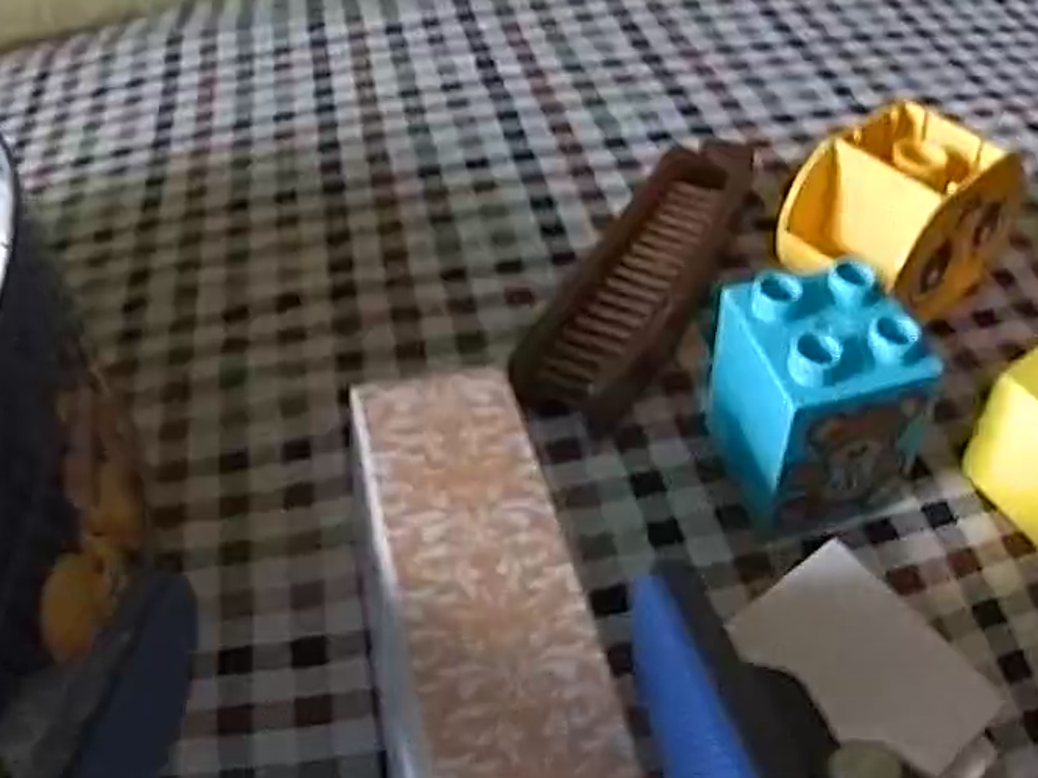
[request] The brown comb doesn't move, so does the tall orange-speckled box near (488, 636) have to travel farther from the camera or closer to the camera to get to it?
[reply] Farther.
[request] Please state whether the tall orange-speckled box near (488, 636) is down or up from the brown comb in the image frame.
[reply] Down.
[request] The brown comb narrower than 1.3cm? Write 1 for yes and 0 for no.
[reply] 0
